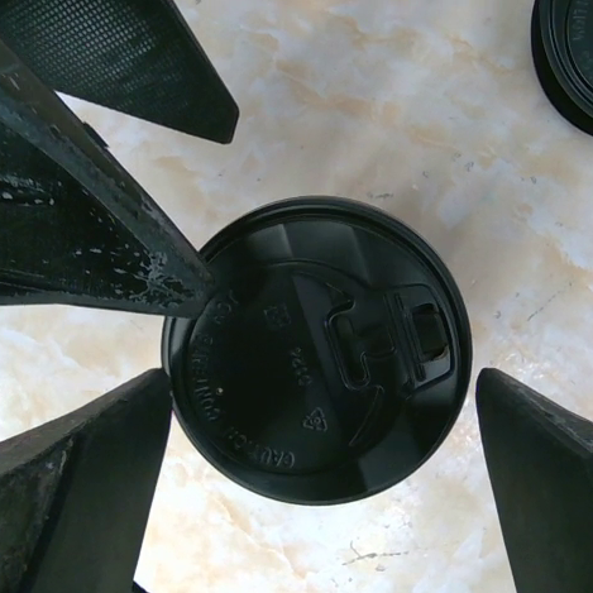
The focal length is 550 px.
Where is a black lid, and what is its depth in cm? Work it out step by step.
Location: (316, 363)
Edge pixels: (252, 489), (387, 215)
Size in the image = sqrt((387 - 252)^2 + (489 - 215)^2) = 305 px
Actual size: about 8.1 cm
Depth = focal length * actual size / size in the image = 550 * 8.1 / 305 = 14.6 cm
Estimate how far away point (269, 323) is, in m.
0.14
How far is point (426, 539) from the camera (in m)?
0.26
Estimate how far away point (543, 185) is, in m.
0.24
